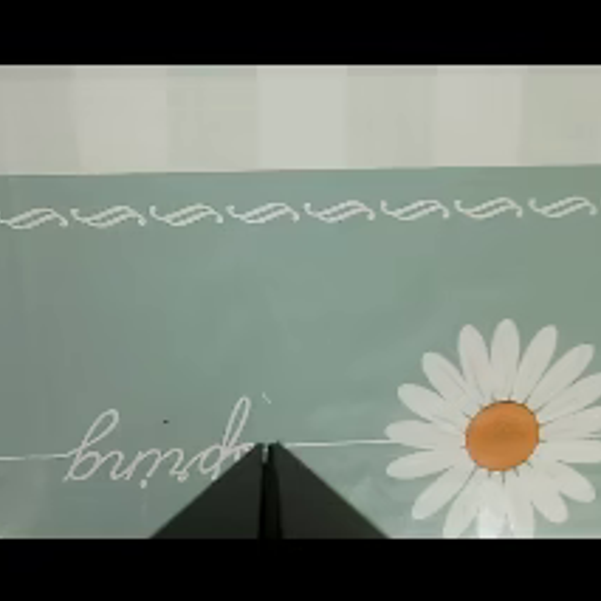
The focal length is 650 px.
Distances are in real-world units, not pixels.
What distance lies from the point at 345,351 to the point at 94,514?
15.2 centimetres

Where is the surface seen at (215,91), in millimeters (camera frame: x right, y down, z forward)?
(-38, -92, 290)

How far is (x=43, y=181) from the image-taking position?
0.946ft

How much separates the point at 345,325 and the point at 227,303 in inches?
2.29

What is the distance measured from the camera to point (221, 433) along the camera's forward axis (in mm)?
317

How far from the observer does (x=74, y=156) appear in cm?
28.8

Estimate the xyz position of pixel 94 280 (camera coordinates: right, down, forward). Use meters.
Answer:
(-0.096, -0.009, 0.298)

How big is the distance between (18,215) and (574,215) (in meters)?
0.258

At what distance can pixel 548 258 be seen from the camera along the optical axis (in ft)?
1.047

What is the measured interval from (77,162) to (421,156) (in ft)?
0.512

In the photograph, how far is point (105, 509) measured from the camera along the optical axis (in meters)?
0.318

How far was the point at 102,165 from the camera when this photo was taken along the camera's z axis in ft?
0.952

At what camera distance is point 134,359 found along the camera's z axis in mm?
306

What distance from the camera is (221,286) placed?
0.305 metres

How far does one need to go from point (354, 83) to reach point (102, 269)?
0.142m

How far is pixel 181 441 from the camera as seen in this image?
31.5 cm

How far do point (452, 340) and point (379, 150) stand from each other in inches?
3.82

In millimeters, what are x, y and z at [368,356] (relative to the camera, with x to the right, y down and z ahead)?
(33, 28, 318)
